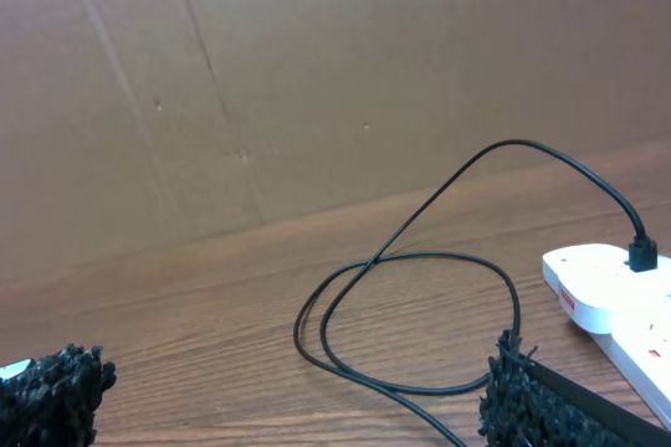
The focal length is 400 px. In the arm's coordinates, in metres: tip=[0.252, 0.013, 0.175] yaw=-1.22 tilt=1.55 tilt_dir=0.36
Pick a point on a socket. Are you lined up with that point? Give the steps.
Socket: at (631, 298)
Spot straight below the gripper: below the image
Gap right in the image ≈ 0.182 m
Gap up in the image ≈ 0.143 m
Image right, in the arm's axes = (cos(yaw), sin(yaw)) = (cos(-1.22), sin(-1.22)) = (0.344, -0.939)
Image up, in the arm's axes = (-sin(yaw), cos(yaw)) = (0.939, 0.344)
Move = gap right × image right + gap up × image up = 0.182 × (0.344, -0.939) + 0.143 × (0.939, 0.344) = (0.197, -0.122) m
New position = tip + move = (0.252, 0.013) + (0.197, -0.122) = (0.449, -0.109) m
Distance to move = √(0.197² + (-0.122)²) = 0.232 m
Lined up (within 0.02 m)? 0.232 ≥ 0.02, so no
